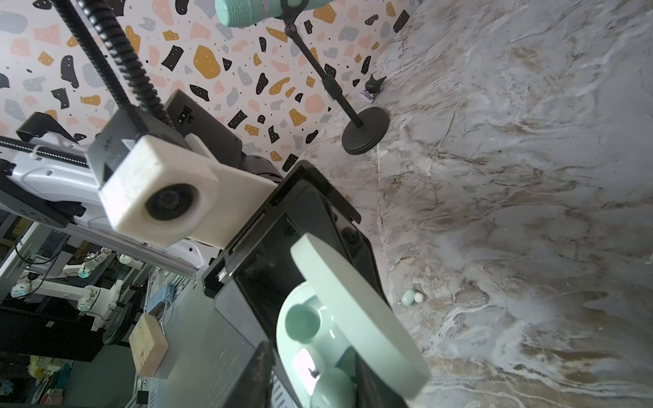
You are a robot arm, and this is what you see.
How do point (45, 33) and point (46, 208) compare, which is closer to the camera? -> point (46, 208)
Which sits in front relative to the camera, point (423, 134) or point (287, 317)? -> point (287, 317)
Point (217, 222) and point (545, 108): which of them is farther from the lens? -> point (545, 108)
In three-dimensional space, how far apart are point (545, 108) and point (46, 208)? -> 645 mm
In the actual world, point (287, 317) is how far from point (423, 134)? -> 449 mm
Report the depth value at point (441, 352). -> 307 mm
